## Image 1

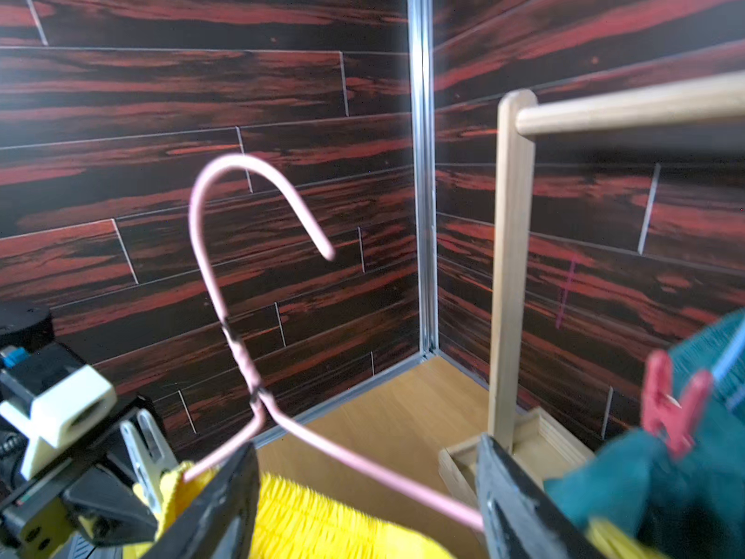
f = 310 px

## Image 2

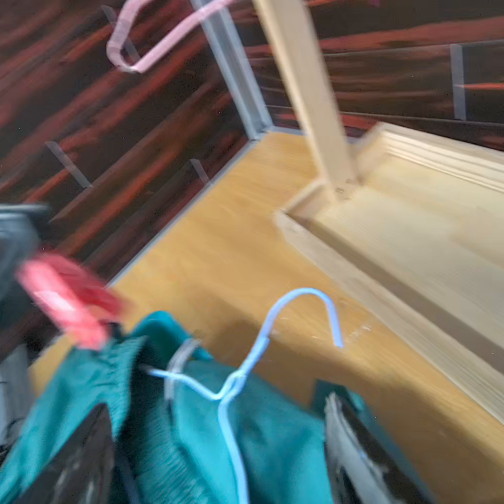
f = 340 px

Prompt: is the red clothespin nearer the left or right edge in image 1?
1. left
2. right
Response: 2

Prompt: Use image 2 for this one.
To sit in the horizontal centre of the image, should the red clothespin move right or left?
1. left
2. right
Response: 2

